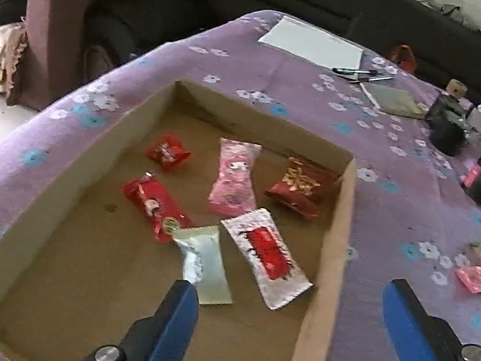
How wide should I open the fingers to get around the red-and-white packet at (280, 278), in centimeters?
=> roughly 3.0 centimeters
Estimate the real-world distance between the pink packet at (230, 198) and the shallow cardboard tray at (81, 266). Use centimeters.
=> roughly 12.8 centimeters
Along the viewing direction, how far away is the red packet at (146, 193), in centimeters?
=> roughly 24.2 centimeters
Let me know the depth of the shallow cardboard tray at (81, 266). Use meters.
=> roughly 0.201 meters
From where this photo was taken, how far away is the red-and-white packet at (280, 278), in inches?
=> roughly 9.6 inches
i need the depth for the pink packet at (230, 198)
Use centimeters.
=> roughly 27.4 centimeters
